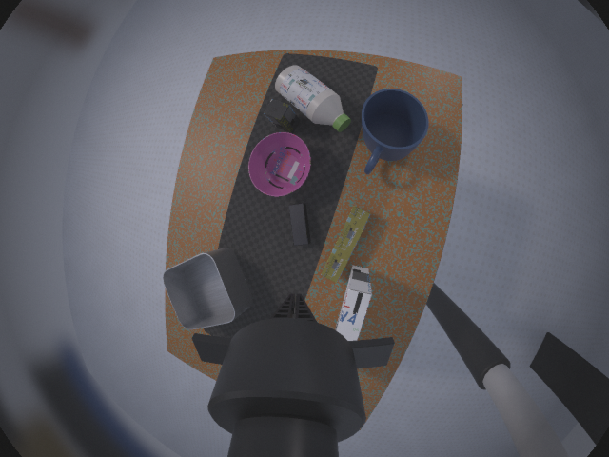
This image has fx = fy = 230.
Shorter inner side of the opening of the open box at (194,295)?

131 millimetres

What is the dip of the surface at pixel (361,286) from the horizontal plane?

90°

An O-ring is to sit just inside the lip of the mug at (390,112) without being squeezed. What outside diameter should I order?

91 millimetres

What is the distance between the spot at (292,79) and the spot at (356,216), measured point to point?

254 millimetres

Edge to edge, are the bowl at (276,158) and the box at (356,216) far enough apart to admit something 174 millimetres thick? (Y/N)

N

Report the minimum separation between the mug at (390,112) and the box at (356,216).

52 millimetres

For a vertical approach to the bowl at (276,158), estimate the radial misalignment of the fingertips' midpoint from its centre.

170 millimetres

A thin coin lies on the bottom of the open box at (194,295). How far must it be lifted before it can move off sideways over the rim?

70 millimetres

